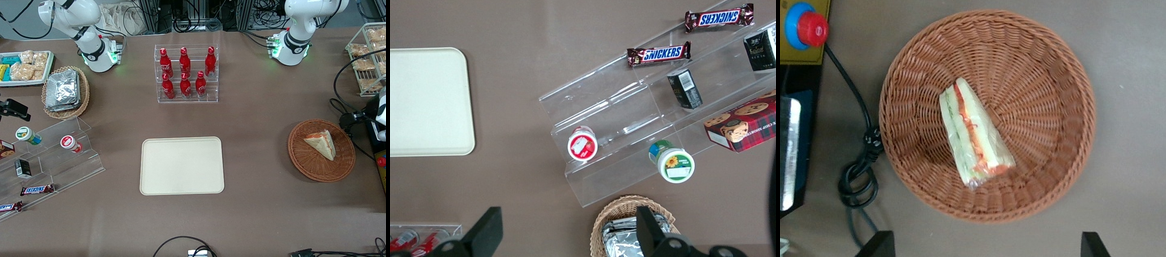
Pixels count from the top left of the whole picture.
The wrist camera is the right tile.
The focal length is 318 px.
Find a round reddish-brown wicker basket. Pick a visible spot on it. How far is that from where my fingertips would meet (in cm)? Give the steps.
Where the fingertips would meet: at (990, 236), depth: about 16.3 cm
Round reddish-brown wicker basket: at (1069, 73), depth: about 41.5 cm
Forward = object depth - fingertip depth = 41.5 - 16.3 = 25.2 cm
Right of the fingertips: about 8.5 cm
Down from the fingertips: about -13.2 cm
Total distance = sqrt(forward^2 + right^2 + down^2) = sqrt(25.2^2 + 8.5^2 + (-13.2)^2) = 29.7 cm
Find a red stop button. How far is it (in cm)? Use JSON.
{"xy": [813, 29], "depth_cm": 38.0}
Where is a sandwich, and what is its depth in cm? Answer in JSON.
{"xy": [973, 138], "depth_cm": 38.4}
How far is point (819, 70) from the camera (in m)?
0.457
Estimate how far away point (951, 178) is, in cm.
48.8
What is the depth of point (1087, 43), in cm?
45.4
